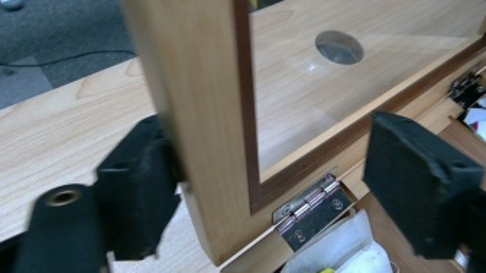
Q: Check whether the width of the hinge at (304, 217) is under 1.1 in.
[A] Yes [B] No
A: A
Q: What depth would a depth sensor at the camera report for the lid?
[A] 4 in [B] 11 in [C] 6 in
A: B
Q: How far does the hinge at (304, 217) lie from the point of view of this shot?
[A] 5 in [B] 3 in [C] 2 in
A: A
